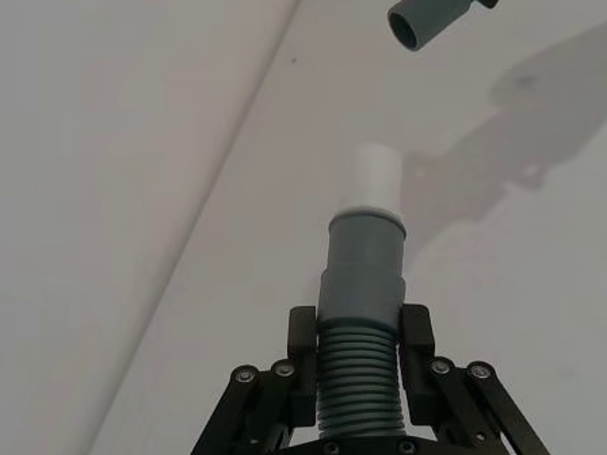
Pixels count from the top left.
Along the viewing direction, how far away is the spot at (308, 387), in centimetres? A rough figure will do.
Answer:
The depth is 14 cm.
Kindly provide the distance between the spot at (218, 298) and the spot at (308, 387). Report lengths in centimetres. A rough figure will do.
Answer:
25 cm or so.
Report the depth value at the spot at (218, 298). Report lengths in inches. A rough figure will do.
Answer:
I'd estimate 15 in.
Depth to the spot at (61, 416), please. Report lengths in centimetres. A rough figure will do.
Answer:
33 cm, roughly.
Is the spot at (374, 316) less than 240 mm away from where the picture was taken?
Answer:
yep
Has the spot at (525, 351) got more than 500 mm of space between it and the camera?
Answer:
nope
